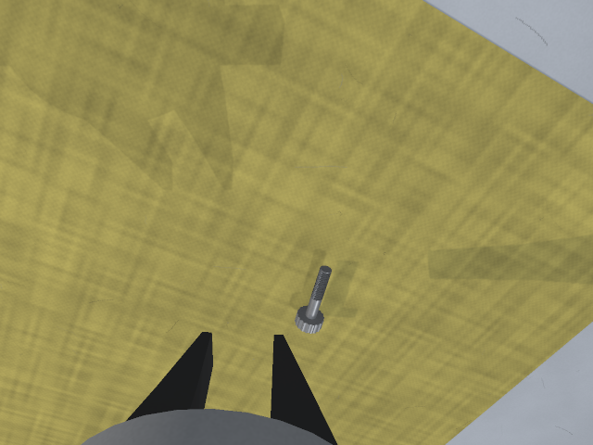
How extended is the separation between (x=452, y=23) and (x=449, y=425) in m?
0.207

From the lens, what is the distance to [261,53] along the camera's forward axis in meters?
0.139

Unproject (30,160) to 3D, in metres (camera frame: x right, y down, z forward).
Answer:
(-0.096, -0.022, 0.154)

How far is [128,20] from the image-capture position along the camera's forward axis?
132mm

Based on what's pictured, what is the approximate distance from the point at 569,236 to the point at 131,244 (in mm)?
176

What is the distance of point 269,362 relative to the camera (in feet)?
0.704

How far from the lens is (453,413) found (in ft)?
0.792

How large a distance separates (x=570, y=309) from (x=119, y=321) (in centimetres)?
20.2

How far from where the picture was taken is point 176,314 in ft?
0.642

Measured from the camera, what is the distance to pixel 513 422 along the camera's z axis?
0.249m

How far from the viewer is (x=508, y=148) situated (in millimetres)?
161

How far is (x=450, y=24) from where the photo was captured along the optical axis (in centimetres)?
13.8

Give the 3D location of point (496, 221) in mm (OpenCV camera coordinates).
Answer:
(78, -1, 177)

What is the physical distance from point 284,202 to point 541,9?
101 mm
